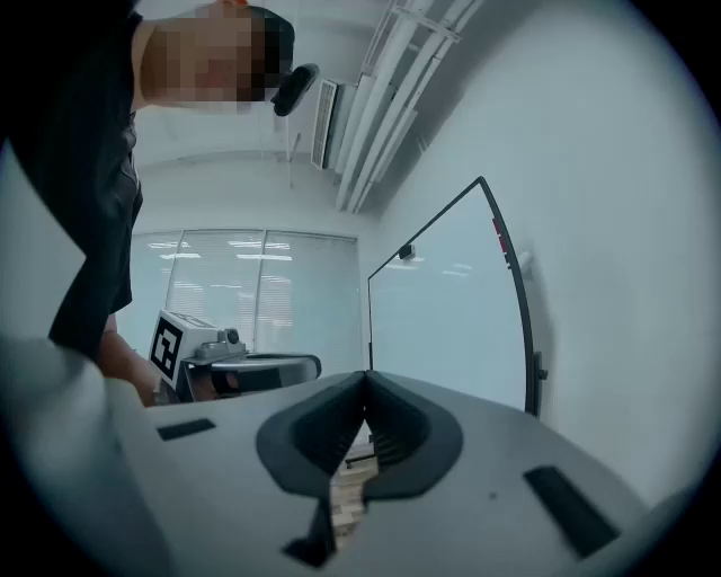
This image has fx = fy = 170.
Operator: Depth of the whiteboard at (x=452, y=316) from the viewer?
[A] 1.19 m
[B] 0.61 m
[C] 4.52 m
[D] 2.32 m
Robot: [B]
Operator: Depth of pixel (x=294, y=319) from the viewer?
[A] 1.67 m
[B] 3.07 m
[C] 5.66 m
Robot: [A]
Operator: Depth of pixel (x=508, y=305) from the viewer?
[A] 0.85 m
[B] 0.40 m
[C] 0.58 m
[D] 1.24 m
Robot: [B]
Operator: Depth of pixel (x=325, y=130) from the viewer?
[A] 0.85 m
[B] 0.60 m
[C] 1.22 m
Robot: [C]
